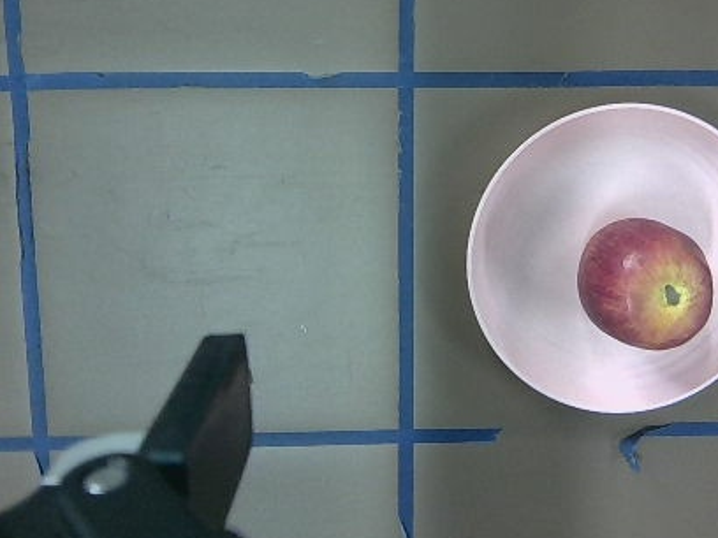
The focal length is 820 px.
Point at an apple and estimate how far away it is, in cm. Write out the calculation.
Pixel: (648, 285)
Edges: (578, 284), (711, 284)
Size in the image = 711 - 578 = 133 px
Physical size ≈ 7.6 cm
Distance from the camera = focal length × physical size / size in the image = 820 × 7.6 / 133 = 46.9 cm
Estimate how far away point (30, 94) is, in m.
0.503
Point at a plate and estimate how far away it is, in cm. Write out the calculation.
Pixel: (553, 264)
Edges: (537, 389), (709, 126)
Size in the image = √((709 - 537)² + (389 - 126)²) = 314 px
Physical size ≈ 19.5 cm
Distance from the camera = focal length × physical size / size in the image = 820 × 19.5 / 314 = 50.9 cm
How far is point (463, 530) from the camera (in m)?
0.557
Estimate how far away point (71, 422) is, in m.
0.533
